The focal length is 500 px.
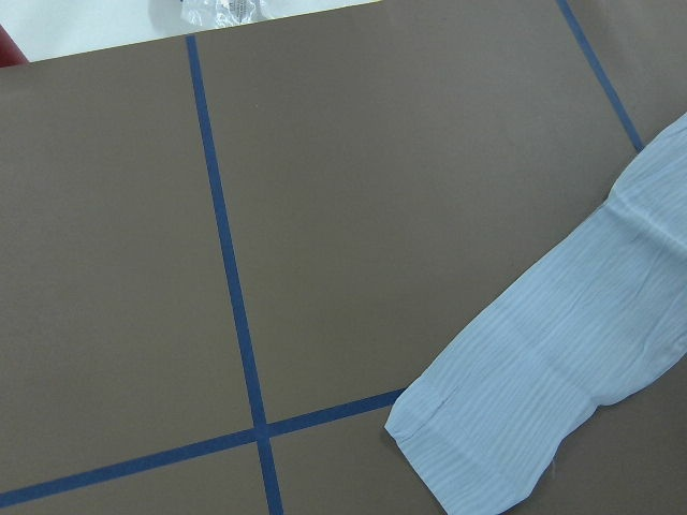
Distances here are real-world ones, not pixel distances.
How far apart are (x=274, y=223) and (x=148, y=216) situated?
11.1cm

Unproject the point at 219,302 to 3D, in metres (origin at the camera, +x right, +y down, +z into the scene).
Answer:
(-0.103, 0.035, 0.414)

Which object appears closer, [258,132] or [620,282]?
[620,282]

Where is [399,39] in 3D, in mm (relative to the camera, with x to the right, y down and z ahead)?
(58, -229, 517)

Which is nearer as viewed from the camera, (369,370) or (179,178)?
(369,370)

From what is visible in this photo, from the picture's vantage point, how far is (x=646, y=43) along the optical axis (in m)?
0.525

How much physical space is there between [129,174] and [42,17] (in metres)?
0.320

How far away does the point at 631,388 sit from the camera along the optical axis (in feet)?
1.296

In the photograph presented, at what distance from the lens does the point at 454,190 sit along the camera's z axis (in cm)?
45.6

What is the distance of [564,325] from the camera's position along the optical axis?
0.412 metres

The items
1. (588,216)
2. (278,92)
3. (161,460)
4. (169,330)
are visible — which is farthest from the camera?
(278,92)

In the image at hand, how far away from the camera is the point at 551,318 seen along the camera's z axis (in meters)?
0.414

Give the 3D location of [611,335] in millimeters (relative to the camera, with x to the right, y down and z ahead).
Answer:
(220, 62, 410)

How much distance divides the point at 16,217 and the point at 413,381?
14.56 inches

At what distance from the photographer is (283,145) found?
1.537 feet

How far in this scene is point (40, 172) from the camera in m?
0.452

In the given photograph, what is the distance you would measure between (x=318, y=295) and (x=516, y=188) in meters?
0.208

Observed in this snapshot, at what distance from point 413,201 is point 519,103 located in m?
0.155

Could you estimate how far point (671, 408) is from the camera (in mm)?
393

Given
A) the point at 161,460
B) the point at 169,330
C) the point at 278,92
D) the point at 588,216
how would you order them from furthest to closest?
the point at 278,92, the point at 588,216, the point at 169,330, the point at 161,460

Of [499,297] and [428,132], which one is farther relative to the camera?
[428,132]

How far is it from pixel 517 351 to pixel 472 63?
0.962 ft

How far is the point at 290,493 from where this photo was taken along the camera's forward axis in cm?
36.5
